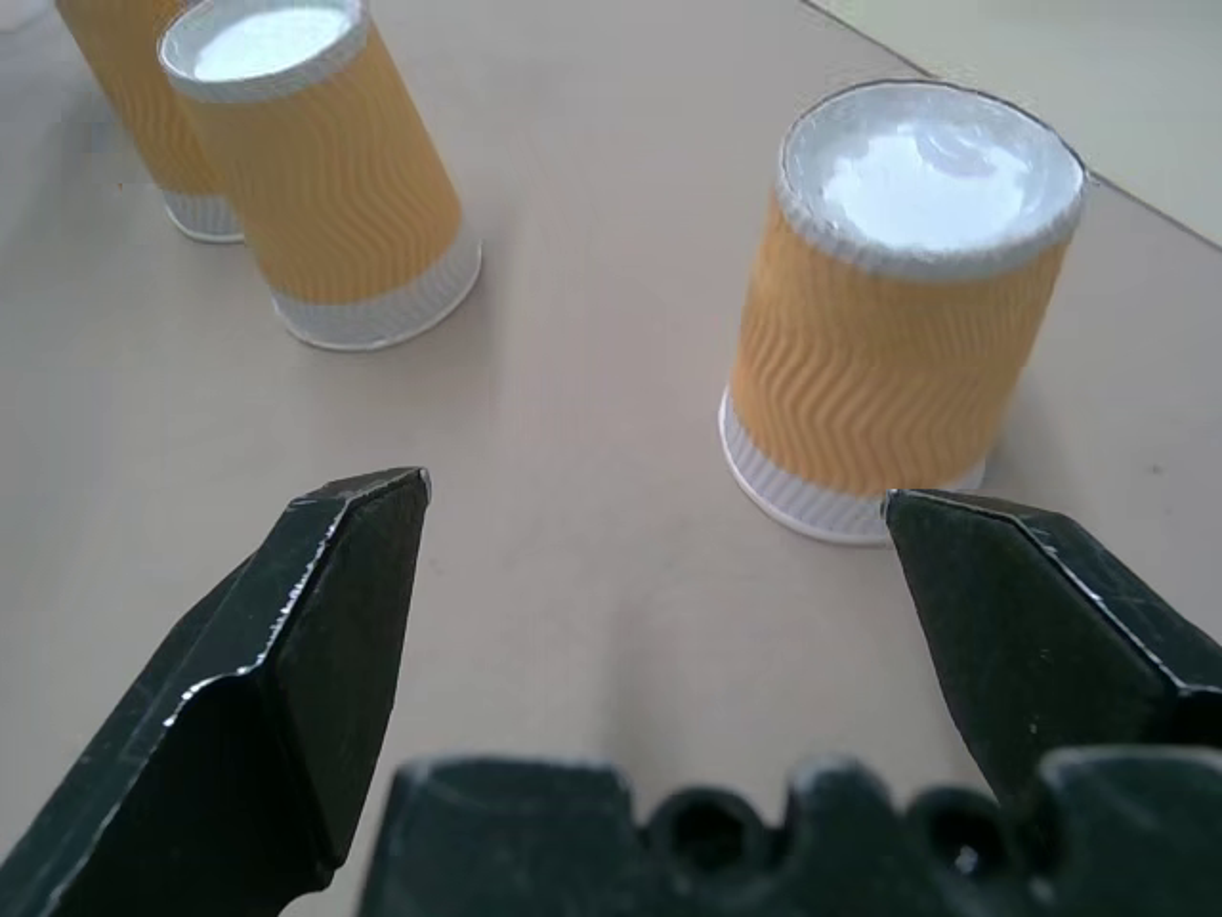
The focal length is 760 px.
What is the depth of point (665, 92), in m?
0.318
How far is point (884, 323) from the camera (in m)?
0.142
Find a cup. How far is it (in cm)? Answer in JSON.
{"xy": [923, 218], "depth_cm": 13.7}
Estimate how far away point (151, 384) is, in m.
0.247
